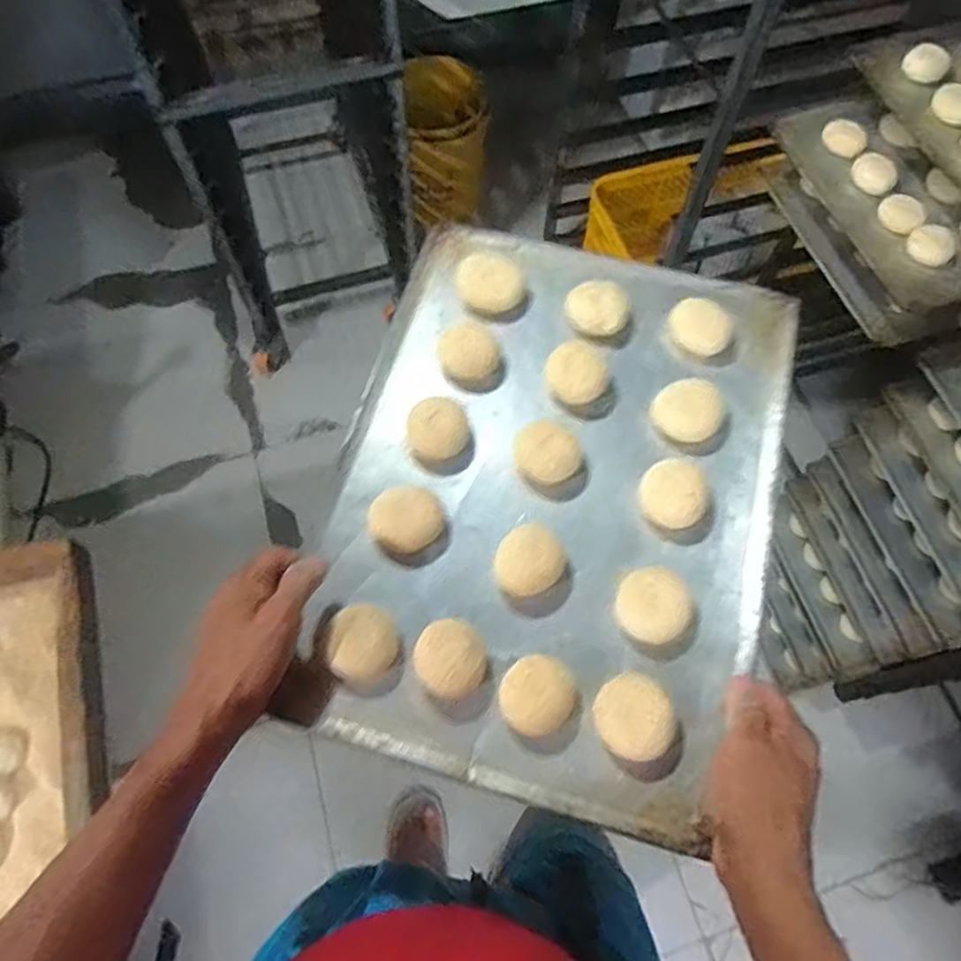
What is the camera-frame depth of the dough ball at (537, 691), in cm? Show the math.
Edge pixels: (537, 654), (537, 739)
True span across the view ≈ 5.8 cm
Apparent span = 739 - 654 = 85 px
Focal length ≈ 660 px
Distance from the camera = focal length · true span / apparent span = 660 · 5.8 / 85 = 45.0 cm
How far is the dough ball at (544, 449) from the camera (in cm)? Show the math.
Edge pixels: (513, 453), (583, 453)
True span across the view ≈ 5.6 cm
Apparent span = 583 - 513 = 70 px
Distance from the camera = focal length · true span / apparent span = 660 · 5.6 / 70 = 52.8 cm
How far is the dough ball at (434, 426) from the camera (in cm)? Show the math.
Edge pixels: (438, 396), (438, 464)
True span across the view ≈ 5.5 cm
Apparent span = 464 - 396 = 68 px
Distance from the camera = focal length · true span / apparent span = 660 · 5.5 / 68 = 53.4 cm
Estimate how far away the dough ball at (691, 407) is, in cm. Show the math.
Edge pixels: (649, 411), (724, 411)
True span across the view ≈ 6.0 cm
Apparent span = 724 - 649 = 75 px
Distance from the camera = focal length · true span / apparent span = 660 · 6.0 / 75 = 52.8 cm
